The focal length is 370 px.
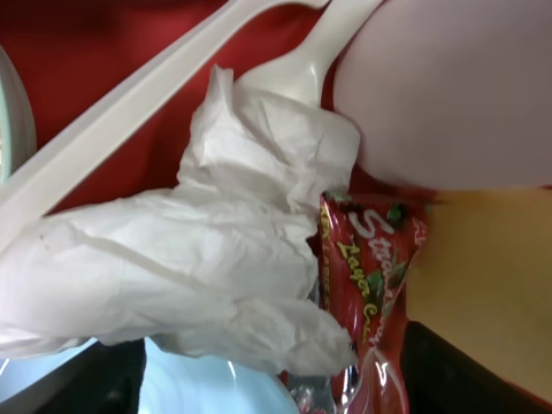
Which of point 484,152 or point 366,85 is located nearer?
point 484,152

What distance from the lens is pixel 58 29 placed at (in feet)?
0.385

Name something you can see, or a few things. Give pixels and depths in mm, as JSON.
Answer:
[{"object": "white cup", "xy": [483, 79], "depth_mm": 81}, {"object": "crumpled white tissue", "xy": [173, 265], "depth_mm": 76}, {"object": "yellow cup", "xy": [530, 300], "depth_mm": 105}, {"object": "red wrapper", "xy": [369, 276], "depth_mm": 116}]

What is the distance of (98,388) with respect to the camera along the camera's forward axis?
7.1cm

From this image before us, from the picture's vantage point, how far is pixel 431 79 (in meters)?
0.095

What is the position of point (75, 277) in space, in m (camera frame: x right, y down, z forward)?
(-0.038, 0.013, 0.071)

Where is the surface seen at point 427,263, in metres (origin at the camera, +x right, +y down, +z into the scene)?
(0.058, 0.022, 0.143)

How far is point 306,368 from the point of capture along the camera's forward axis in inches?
3.53

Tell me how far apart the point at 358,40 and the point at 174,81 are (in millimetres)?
66

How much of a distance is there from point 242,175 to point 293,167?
0.060 feet

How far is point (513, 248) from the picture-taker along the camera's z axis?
113 millimetres

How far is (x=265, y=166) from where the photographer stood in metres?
0.115

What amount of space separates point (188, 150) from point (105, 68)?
0.131ft

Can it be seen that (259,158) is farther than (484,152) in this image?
Yes

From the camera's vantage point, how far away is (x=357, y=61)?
127mm

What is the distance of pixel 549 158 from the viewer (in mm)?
83

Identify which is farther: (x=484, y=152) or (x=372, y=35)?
(x=372, y=35)

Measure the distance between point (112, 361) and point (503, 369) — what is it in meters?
0.113
